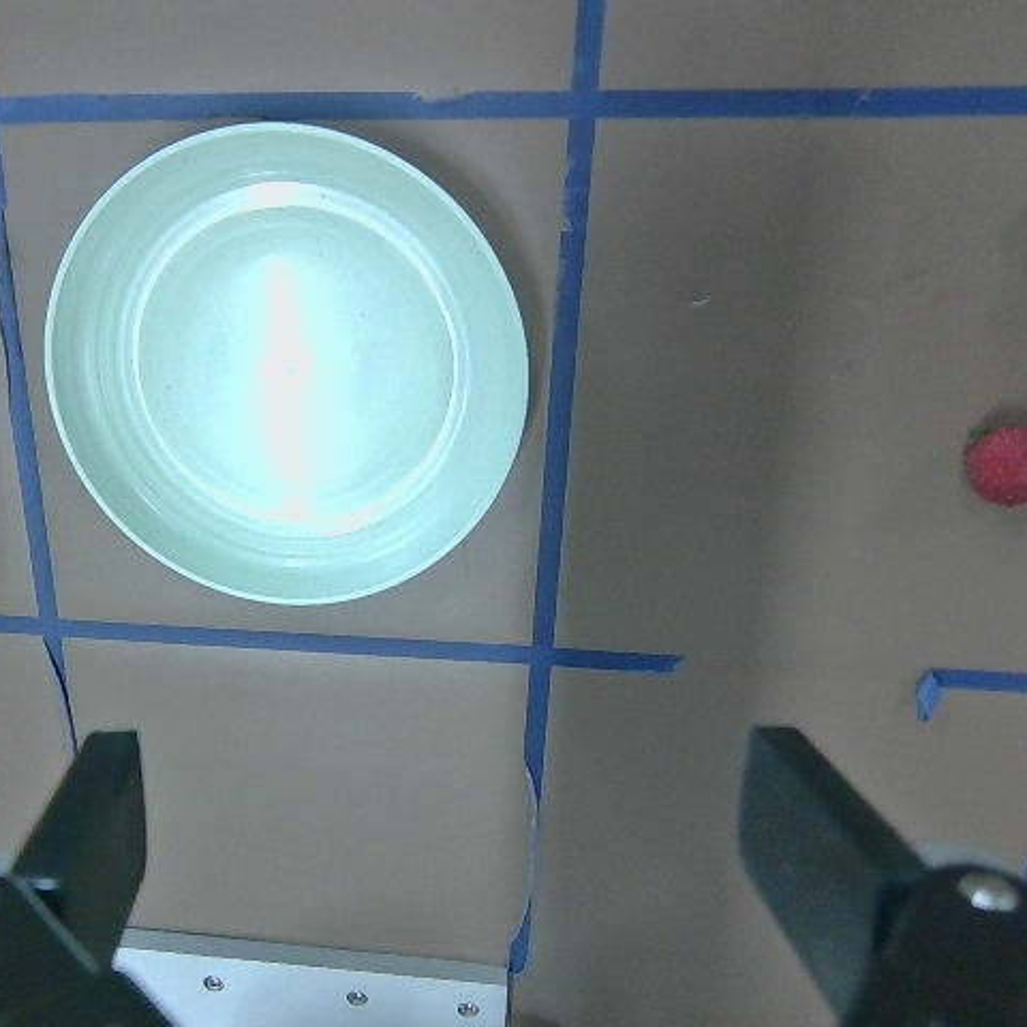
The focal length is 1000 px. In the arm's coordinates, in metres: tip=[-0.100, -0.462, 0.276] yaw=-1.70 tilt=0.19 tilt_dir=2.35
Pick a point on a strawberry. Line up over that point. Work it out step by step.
Strawberry: at (1000, 458)
Spot straight below the gripper: (482, 383)
Error right in the image ≈ 0.197 m
Error up in the image ≈ -0.027 m
Image right, in the arm's axes = (cos(yaw), sin(yaw)) = (cos(-1.70), sin(-1.70)) = (-0.129, -0.992)
Image up, in the arm's axes = (-sin(yaw), cos(yaw)) = (0.992, -0.129)
Move = error right × image right + error up × image up = 0.197 × (-0.129, -0.992) + (-0.027) × (0.992, -0.129) = (-0.052, -0.192) m
Goal = tip + move = (-0.100, -0.462) + (-0.052, -0.192) = (-0.152, -0.654) m
Length of the move = √((-0.052)² + (-0.192)²) = 0.199 m
Lined up before the move (within 0.02 m)? 0.199 ≥ 0.02, so no
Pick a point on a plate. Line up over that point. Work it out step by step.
Plate: at (287, 343)
Spot straight below the gripper: (482, 383)
Error right in the image ≈ -0.080 m
Error up in the image ≈ 0.015 m
Image right, in the arm's axes = (cos(yaw), sin(yaw)) = (cos(-1.70), sin(-1.70)) = (-0.129, -0.992)
Image up, in the arm's axes = (-sin(yaw), cos(yaw)) = (0.992, -0.129)
Move = error right × image right + error up × image up = -0.080 × (-0.129, -0.992) + 0.015 × (0.992, -0.129) = (0.025, 0.077) m
Goal = tip + move = (-0.100, -0.462) + (0.025, 0.077) = (-0.075, -0.385) m
Length of the move = √(0.025² + 0.077²) = 0.081 m
Lined up before the move (within 0.02 m)? 0.081 ≥ 0.02, so no
